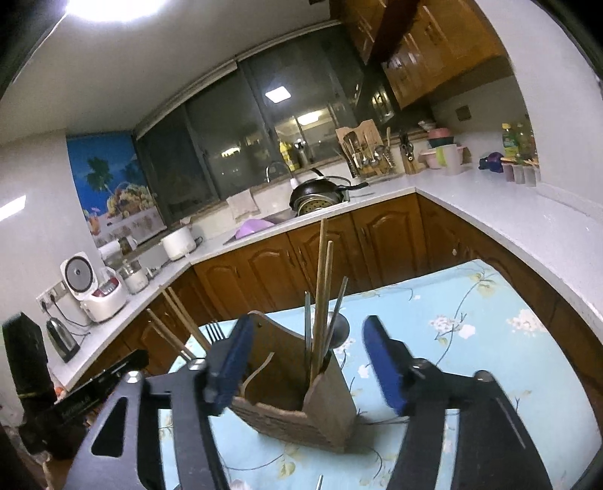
range to the spot at pixel (316, 89): 150 centimeters.
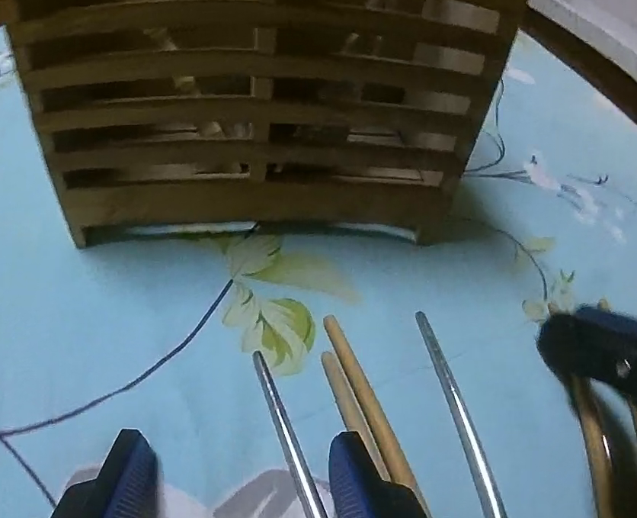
range to the spot at pixel (559, 174): 24 centimeters.
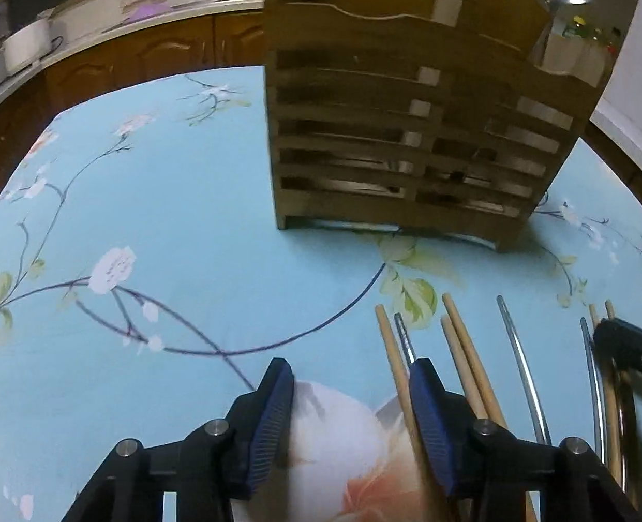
range to the spot at pixel (176, 327): 13 centimeters.
